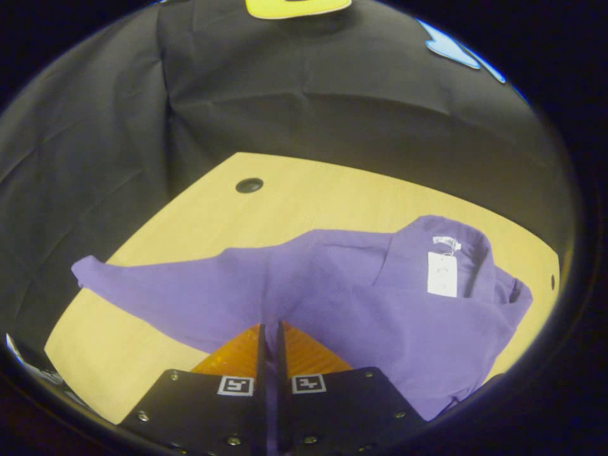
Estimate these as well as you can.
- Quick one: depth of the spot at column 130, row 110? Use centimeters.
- ~39.3 cm
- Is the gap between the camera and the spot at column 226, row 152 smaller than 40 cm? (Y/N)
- N
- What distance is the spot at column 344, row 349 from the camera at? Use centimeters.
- ~15.8 cm
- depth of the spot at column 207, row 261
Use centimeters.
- ~23.3 cm
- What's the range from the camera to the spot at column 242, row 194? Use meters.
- ~0.358 m
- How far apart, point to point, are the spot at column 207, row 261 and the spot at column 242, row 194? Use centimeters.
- ~17.3 cm
